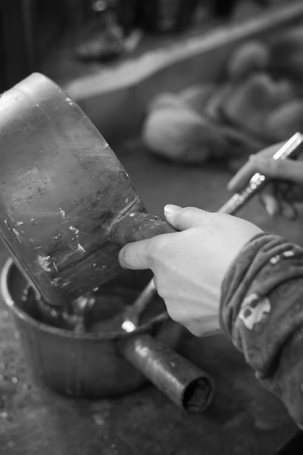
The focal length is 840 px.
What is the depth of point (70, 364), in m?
0.729
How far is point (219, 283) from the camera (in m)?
0.560
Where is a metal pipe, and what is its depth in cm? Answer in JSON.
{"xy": [169, 372], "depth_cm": 65.4}
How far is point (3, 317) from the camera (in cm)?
88.4
